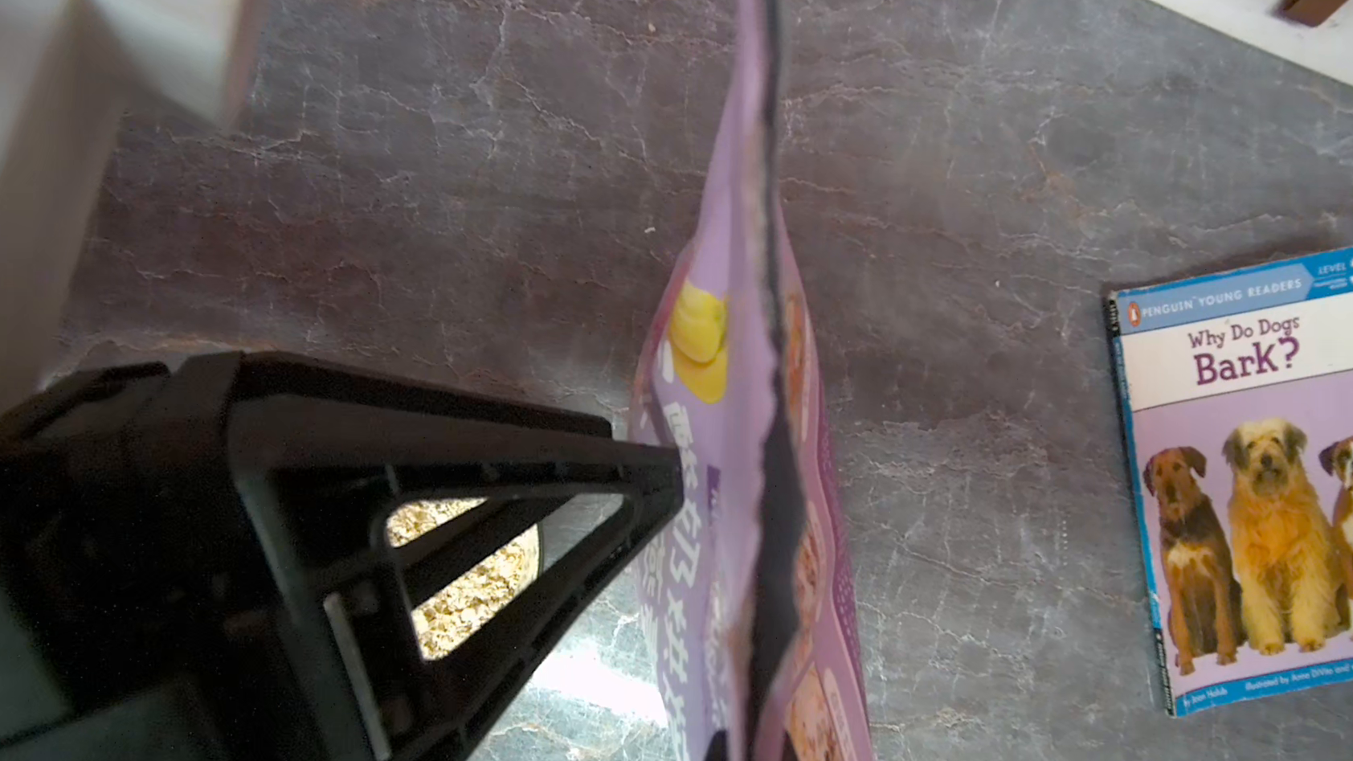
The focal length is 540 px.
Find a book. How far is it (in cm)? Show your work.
Position in the image: (1253, 353)
Edges: (1240, 269), (1301, 688)
Apparent size = sqrt((1301 - 1240)**2 + (688 - 269)**2) = 423 px
Actual size ~ 22.7 cm
Depth = focal length * actual size / apparent size = 540 * 22.7 / 423 = 29.0 cm
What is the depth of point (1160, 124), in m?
0.314
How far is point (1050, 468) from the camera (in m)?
0.305
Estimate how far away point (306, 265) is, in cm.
25.6
